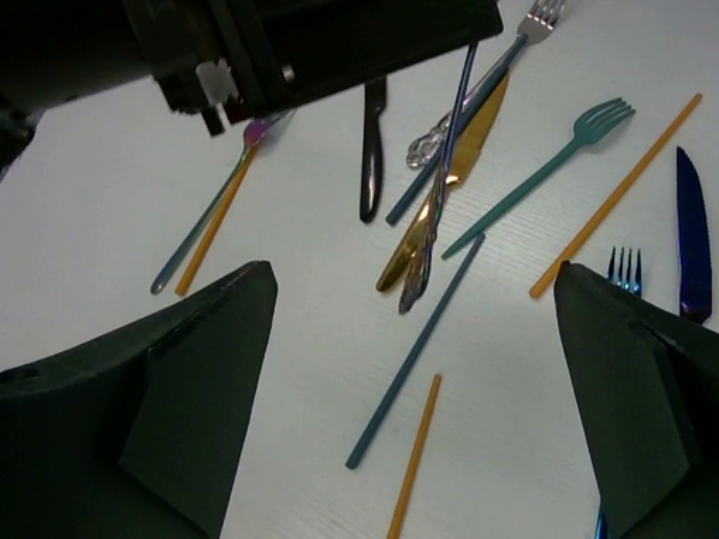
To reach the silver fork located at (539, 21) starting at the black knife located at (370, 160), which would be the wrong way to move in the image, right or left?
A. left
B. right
A
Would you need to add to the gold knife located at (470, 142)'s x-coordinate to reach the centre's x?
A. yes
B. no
B
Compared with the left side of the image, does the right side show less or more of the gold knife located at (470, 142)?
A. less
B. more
B
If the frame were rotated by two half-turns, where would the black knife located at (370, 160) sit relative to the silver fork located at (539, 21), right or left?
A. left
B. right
A
